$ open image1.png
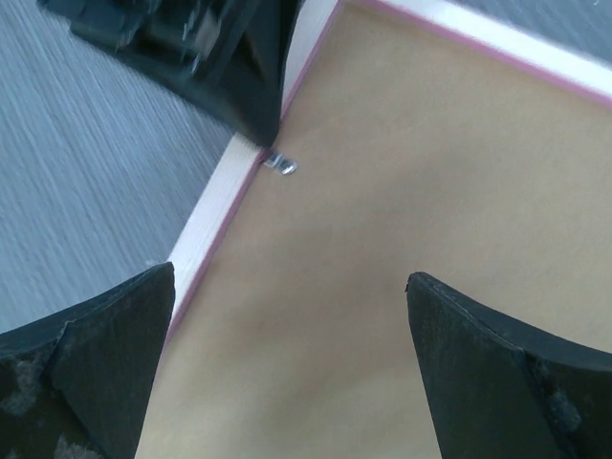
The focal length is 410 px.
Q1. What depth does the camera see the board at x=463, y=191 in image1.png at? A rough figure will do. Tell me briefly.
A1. 21 cm, roughly.

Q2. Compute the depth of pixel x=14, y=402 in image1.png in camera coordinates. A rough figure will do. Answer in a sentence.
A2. That's 7 cm.

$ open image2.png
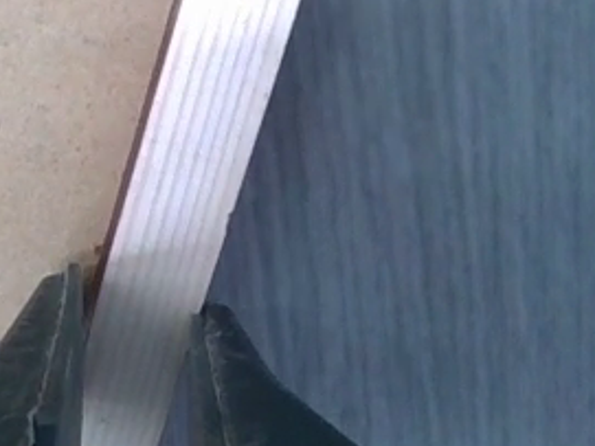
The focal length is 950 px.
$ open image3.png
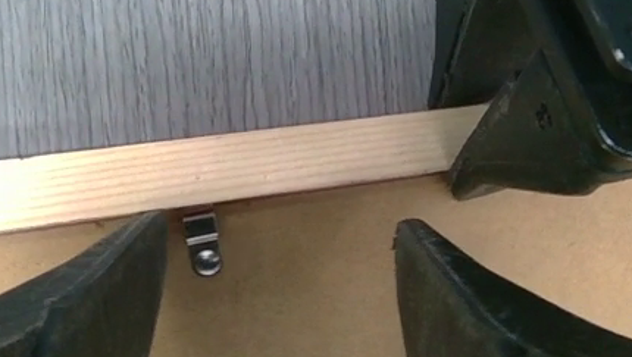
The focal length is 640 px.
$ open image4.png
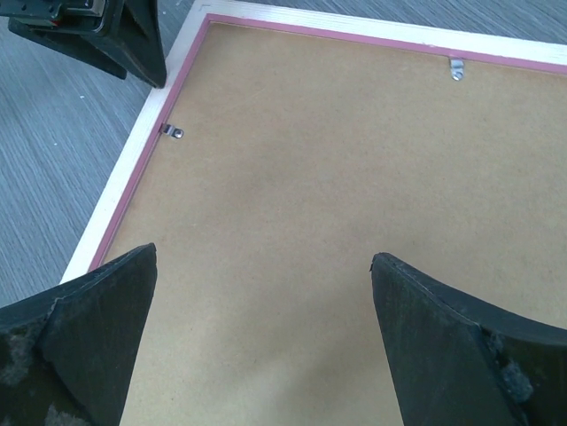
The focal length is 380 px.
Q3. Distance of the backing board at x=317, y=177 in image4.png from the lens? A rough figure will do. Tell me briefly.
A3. 26 cm.

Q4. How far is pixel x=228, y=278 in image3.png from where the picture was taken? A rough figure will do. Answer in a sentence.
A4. That's 16 cm.

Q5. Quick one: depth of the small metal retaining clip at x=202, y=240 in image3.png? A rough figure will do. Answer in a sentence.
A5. The small metal retaining clip at x=202, y=240 in image3.png sits about 15 cm away.

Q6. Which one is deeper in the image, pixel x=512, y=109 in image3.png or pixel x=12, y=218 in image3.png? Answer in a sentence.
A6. The more distant is pixel x=12, y=218 in image3.png.

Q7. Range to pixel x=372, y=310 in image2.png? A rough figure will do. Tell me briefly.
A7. About 17 cm.

